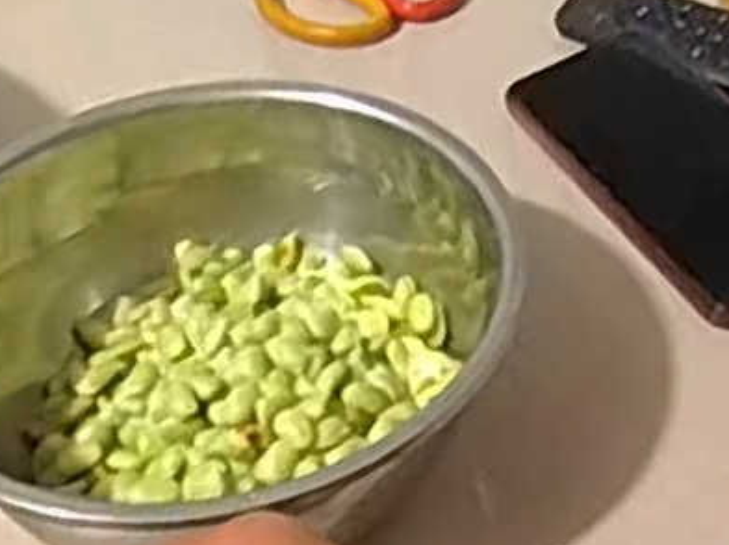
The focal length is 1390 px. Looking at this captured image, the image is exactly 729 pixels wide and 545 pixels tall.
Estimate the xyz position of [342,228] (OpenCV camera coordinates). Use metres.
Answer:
(-0.008, -0.017, 0.538)

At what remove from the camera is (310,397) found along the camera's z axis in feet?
1.440

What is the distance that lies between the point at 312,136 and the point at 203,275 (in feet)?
0.223

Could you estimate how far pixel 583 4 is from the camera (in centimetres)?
65.3

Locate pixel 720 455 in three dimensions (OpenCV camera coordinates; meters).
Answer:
(0.118, 0.061, 0.460)

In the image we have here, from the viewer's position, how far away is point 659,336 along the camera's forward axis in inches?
19.83

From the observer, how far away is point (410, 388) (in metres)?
0.458

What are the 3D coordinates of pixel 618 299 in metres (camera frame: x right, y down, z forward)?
(0.095, 0.010, 0.521)

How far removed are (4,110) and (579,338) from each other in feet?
0.941

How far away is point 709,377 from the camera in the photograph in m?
0.483

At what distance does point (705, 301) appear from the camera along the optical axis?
506 mm

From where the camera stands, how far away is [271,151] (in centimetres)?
53.6

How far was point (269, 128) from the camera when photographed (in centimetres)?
53.6

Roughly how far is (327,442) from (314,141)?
0.477ft

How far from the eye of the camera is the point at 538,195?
576mm

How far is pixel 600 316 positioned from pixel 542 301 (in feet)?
0.088
